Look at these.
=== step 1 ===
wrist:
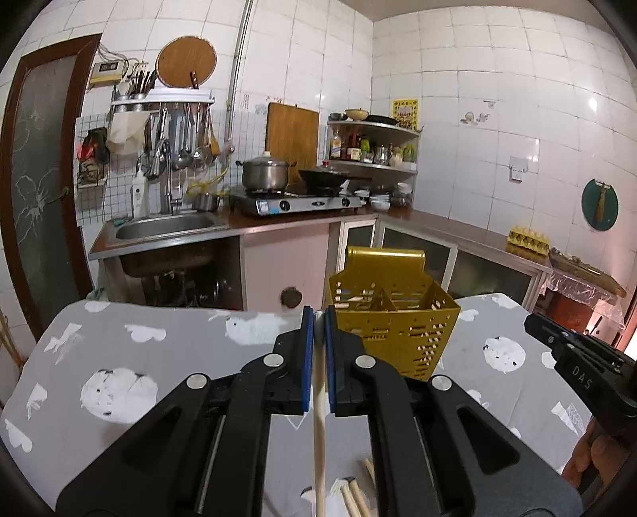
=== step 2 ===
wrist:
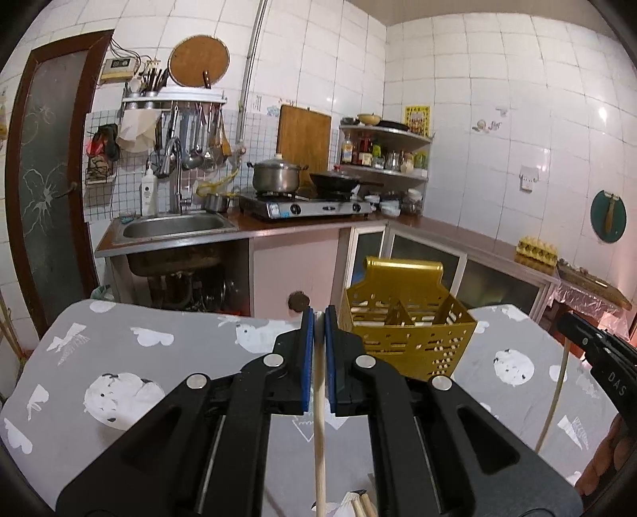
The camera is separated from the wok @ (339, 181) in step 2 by 1.377 m.
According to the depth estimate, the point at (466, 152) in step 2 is 1.494 m from the camera.
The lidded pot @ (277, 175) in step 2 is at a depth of 1.150 m.
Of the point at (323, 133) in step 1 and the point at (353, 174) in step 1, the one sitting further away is the point at (353, 174) in step 1.
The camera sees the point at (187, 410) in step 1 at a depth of 0.048 m.
